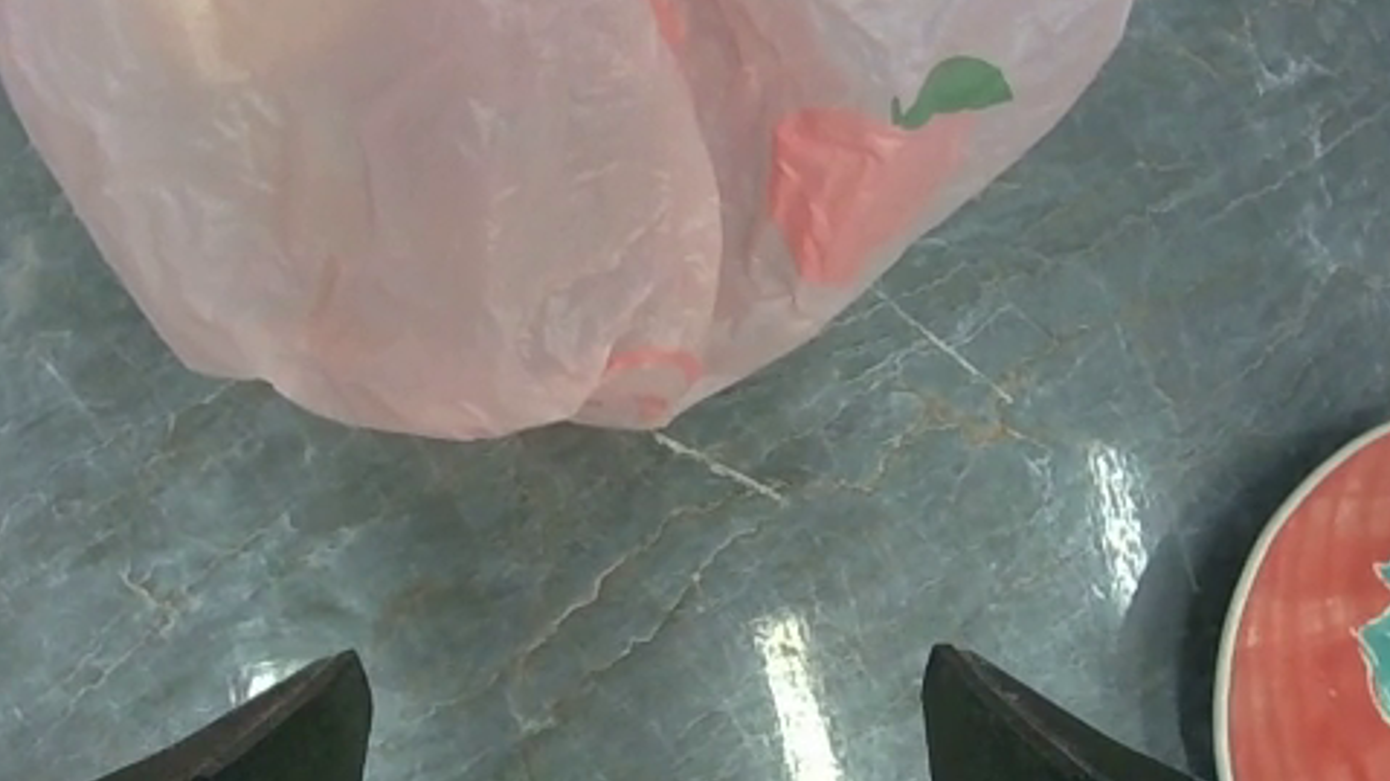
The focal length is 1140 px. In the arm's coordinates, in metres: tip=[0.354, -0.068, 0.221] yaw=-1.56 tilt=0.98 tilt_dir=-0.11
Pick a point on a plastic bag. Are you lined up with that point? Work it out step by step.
Plastic bag: pixel (468, 137)
Where the gripper would land if it went straight down: (532, 653)
Gap right in the image ≈ -0.023 m
Gap up in the image ≈ 0.108 m
Image right, in the arm's axes = (cos(yaw), sin(yaw)) = (cos(-1.56), sin(-1.56)) = (0.011, -1.000)
Image up, in the arm's axes = (-sin(yaw), cos(yaw)) = (1.000, 0.011)
Move = gap right × image right + gap up × image up = -0.023 × (0.011, -1.000) + 0.108 × (1.000, 0.011) = (0.108, 0.024) m
New position = tip + move = (0.354, -0.068) + (0.108, 0.024) = (0.462, -0.044) m
Distance to move = √(0.108² + 0.024²) = 0.111 m
Lined up (within 0.02 m)? 0.111 ≥ 0.02, so no
